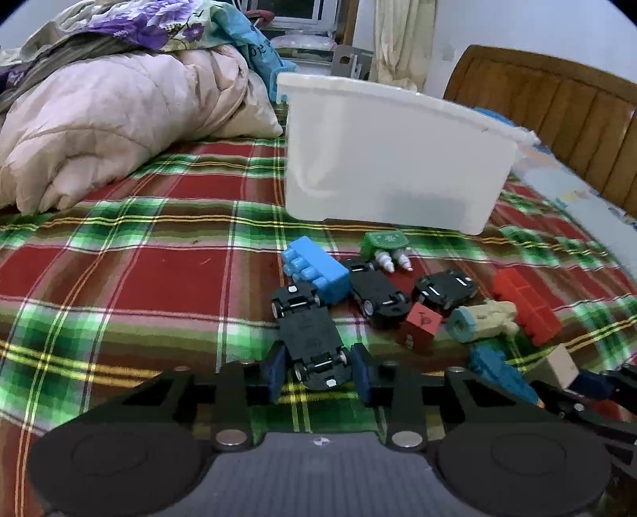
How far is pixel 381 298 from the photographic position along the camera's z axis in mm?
185

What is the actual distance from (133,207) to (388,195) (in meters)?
0.262

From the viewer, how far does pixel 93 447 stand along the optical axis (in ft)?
0.148

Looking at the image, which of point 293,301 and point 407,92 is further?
point 407,92

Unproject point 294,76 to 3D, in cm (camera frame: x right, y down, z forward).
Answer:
(-1.9, -16.1, 19.1)

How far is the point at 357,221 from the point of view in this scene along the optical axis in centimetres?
29.3

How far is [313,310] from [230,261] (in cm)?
8.8

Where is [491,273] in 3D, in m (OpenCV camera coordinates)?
(0.169, -0.009, 0.256)

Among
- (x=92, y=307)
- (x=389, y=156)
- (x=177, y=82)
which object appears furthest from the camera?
(x=177, y=82)

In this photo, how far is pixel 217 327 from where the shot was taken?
0.166m

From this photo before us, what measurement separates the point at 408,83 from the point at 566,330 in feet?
6.199

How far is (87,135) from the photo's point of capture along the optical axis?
0.243 metres

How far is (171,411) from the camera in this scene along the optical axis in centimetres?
6.5

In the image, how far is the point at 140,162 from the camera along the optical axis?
1.118 ft

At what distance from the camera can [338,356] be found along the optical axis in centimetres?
14.3

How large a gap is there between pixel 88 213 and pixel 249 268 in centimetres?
21.4

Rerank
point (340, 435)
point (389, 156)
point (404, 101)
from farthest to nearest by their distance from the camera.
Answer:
point (389, 156) → point (404, 101) → point (340, 435)

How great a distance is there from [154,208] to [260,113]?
13.26 inches

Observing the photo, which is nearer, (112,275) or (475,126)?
(112,275)

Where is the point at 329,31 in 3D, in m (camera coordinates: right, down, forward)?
(0.096, -2.104, 1.814)

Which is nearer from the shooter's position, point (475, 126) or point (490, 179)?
point (475, 126)

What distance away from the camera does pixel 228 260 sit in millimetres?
216

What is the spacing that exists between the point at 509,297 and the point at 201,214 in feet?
0.933
